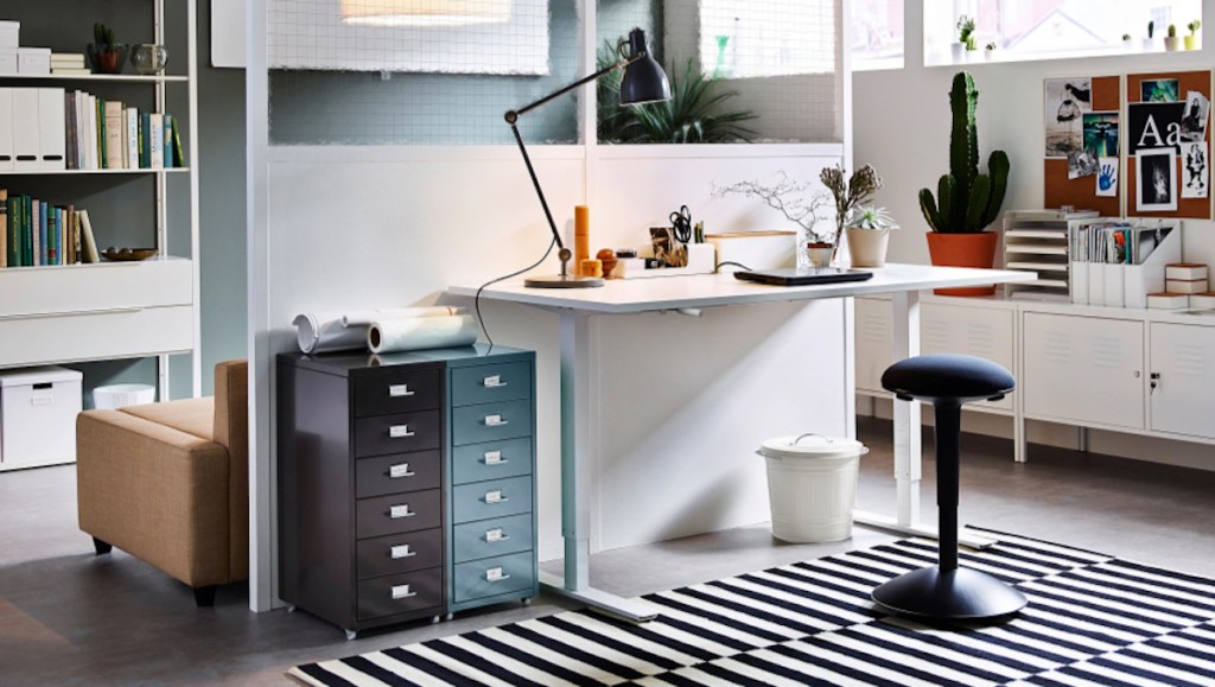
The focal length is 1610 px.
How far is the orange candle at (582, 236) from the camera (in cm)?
495.7
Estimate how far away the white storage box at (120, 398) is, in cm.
695.3
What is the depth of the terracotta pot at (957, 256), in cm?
701.2
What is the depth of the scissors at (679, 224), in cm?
526.6
